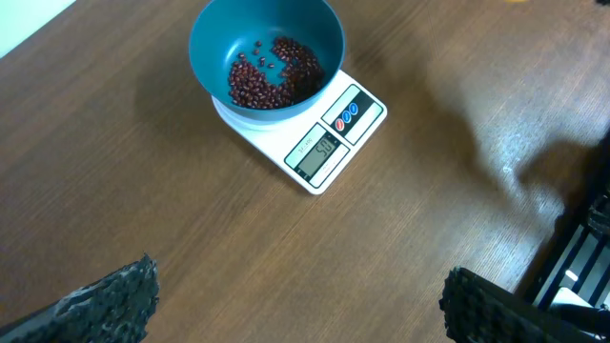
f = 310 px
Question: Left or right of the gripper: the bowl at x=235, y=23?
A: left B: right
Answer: A

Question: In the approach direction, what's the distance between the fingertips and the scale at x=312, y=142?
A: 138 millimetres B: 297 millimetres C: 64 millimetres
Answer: B

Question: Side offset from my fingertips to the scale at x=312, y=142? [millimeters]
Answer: Right by 8 millimetres

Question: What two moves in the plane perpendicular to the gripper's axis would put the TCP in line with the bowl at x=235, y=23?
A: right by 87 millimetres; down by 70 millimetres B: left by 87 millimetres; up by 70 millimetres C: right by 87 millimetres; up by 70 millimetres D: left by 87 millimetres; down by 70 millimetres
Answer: B

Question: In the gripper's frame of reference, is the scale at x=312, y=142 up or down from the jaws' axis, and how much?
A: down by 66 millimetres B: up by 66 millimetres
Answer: A

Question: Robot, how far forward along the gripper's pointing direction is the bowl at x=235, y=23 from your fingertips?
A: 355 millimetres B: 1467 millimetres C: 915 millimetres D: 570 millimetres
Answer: A

